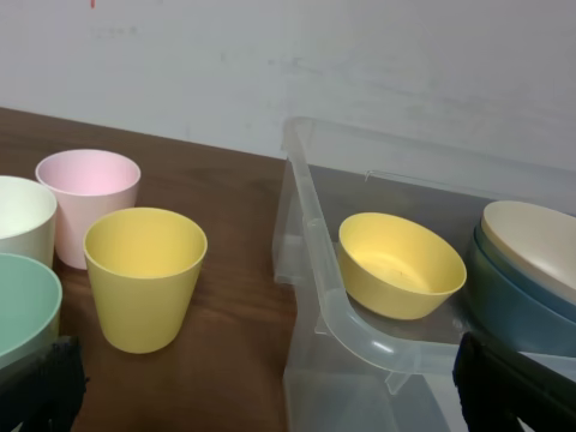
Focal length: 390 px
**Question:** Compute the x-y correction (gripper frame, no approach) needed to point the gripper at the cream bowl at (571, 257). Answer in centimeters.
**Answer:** right by 31.8 cm, down by 14.0 cm

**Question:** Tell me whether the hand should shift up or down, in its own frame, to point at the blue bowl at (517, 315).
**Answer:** down

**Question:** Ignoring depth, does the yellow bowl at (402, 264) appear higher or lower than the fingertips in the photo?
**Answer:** higher

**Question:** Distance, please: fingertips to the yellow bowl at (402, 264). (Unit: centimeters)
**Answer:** around 34.6 cm

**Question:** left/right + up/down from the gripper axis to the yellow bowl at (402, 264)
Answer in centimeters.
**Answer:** right by 14.7 cm, down by 15.2 cm

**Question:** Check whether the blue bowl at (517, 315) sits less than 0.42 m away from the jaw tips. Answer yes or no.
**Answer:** yes

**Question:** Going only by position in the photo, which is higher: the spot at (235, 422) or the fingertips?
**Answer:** the fingertips

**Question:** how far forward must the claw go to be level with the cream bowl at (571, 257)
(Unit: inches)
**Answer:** around 10.5 in

